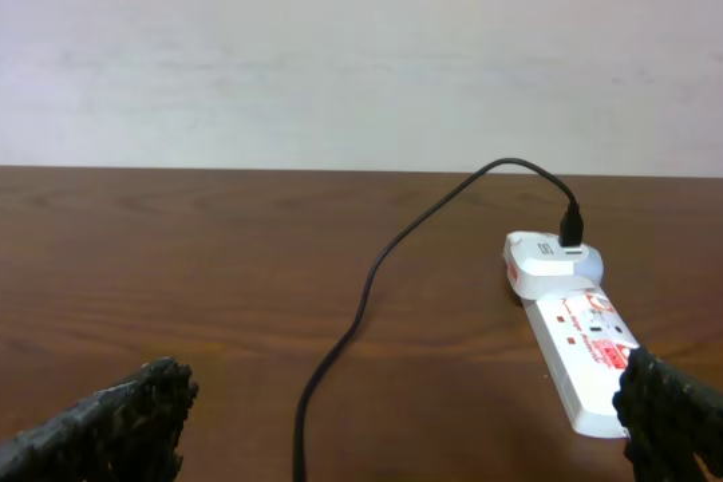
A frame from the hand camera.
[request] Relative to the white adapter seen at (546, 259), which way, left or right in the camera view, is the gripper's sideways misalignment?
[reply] Left
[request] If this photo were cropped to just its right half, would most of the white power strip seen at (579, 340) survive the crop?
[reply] Yes
